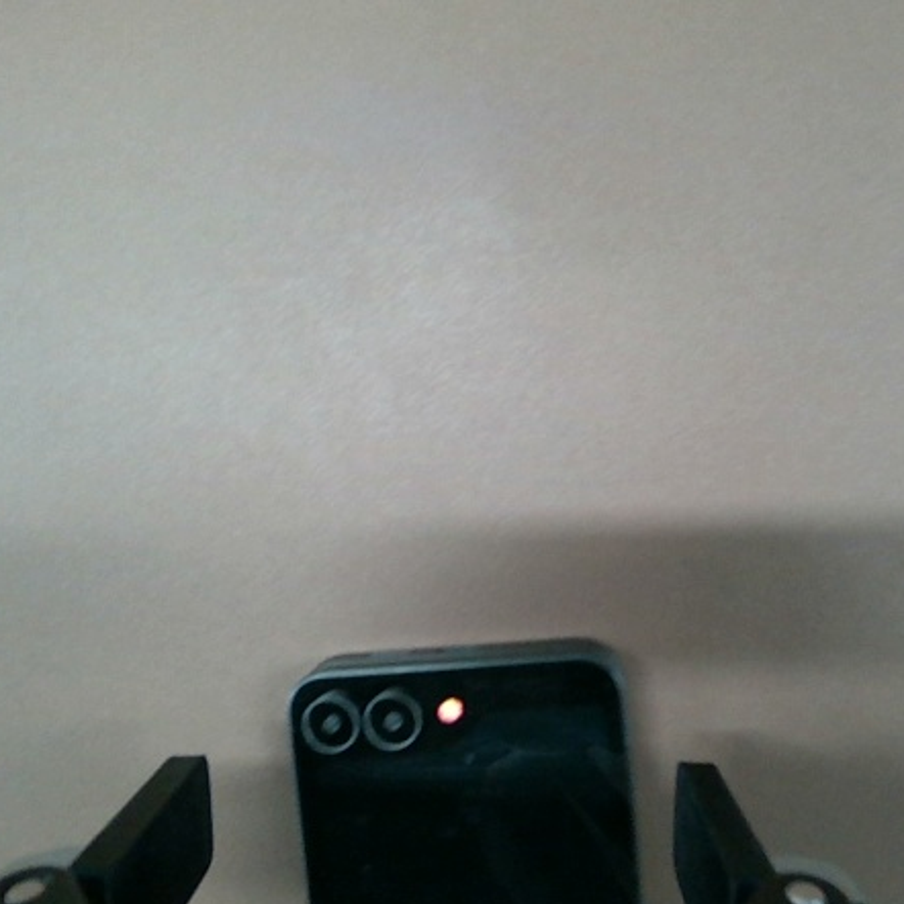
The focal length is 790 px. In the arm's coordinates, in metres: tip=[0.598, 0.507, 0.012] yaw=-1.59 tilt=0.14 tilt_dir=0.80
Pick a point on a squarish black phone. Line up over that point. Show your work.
Squarish black phone: pixel (467, 808)
Where the gripper would land: (453, 774)
Error right in the image ≈ 0.002 m
Error up in the image ≈ -0.007 m
Image right, in the arm's axes = (cos(yaw), sin(yaw)) = (cos(-1.59), sin(-1.59)) = (-0.019, -1.000)
Image up, in the arm's axes = (-sin(yaw), cos(yaw)) = (1.000, -0.019)
Move = error right × image right + error up × image up = 0.002 × (-0.019, -1.000) + (-0.007) × (1.000, -0.019) = (-0.007, -0.002) m
New position = tip + move = (0.598, 0.507) + (-0.007, -0.002) = (0.591, 0.505) m
Distance to move = √((-0.007)² + (-0.002)²) = 0.007 m
Lined up already (within 0.02 m)? 0.007 < 0.02, so yes
